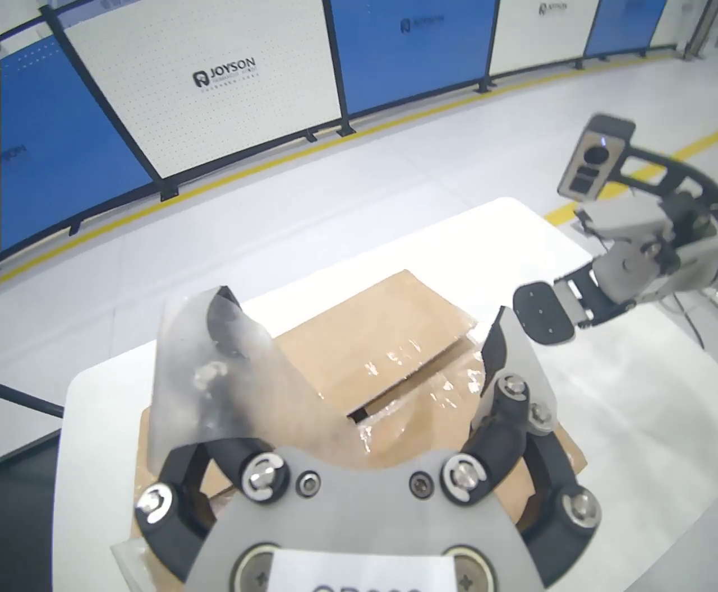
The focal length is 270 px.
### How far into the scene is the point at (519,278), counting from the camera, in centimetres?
Looks like 47.2 centimetres.

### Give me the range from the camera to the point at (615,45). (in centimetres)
It's roughly 264.0 centimetres from the lens.

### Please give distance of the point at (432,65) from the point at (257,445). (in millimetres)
Roughly 2913 millimetres.

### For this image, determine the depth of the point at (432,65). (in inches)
The camera is 84.2 inches from the point at (432,65).

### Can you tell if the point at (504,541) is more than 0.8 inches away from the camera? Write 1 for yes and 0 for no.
1

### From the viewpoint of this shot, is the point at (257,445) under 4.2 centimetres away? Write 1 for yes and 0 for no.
0

